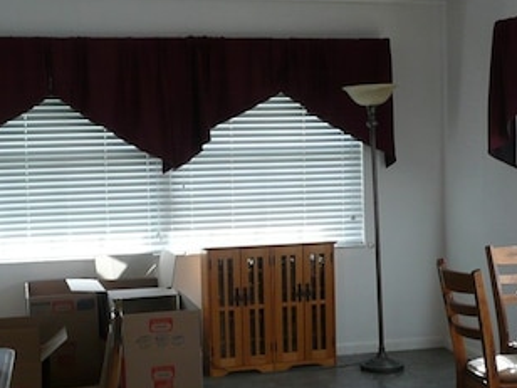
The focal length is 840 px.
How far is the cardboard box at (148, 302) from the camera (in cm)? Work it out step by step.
Endpoints: (108, 302), (180, 298)
Actual size ≈ 39.1 cm
Size in the image = sqrt((180 - 108)^2 + (302 - 298)^2) = 72 px
Distance from the camera = focal length * actual size / size in the image = 840 * 39.1 / 72 = 456.2 cm
